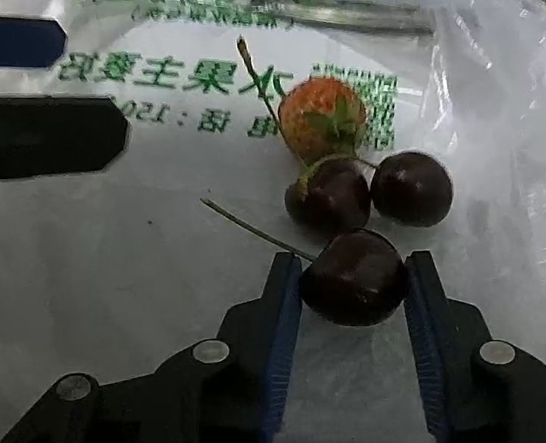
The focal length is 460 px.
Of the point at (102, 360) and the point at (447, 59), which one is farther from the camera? the point at (447, 59)
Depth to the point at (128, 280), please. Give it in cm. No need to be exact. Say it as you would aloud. fifteen centimetres
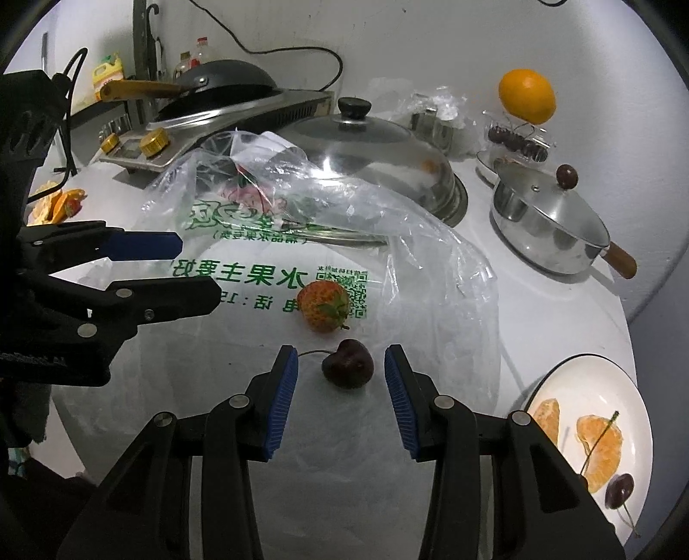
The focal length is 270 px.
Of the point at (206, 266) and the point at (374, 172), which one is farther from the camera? the point at (374, 172)
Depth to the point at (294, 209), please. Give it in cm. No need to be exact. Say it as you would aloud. twenty-two centimetres
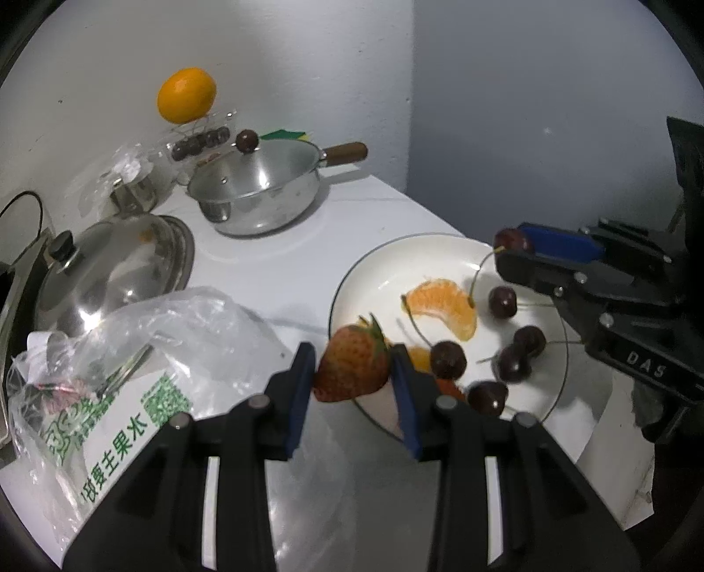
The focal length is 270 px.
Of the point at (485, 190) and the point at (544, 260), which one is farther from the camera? the point at (485, 190)
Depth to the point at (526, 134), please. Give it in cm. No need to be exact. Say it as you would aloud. twenty-seven centimetres
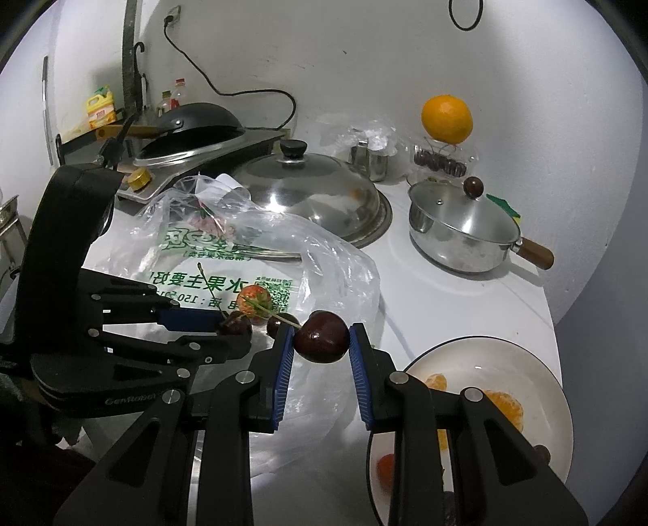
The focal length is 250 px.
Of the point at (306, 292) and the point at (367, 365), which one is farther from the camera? the point at (306, 292)
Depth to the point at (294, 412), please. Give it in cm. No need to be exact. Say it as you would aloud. sixteen centimetres
